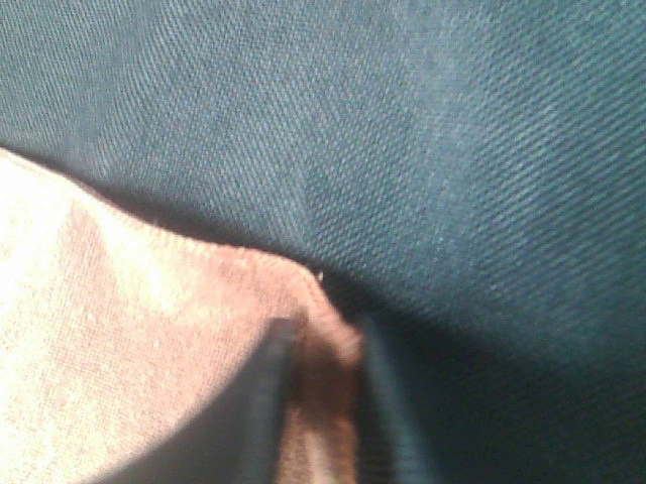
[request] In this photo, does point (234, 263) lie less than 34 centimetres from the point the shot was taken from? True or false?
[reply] True
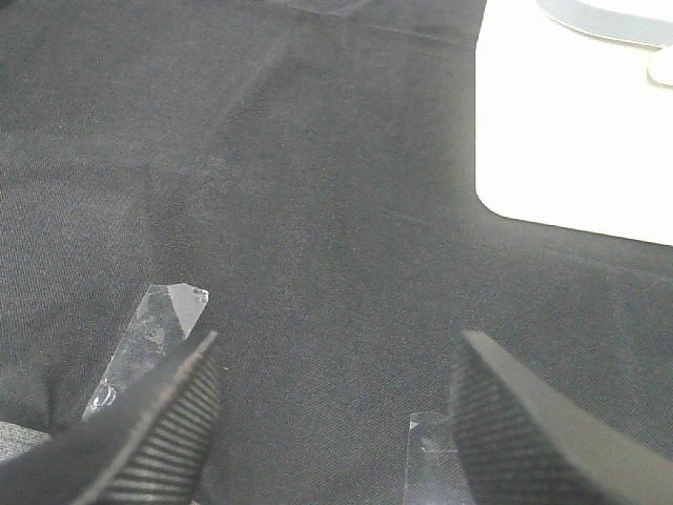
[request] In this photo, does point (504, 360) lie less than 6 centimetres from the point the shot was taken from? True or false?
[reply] False
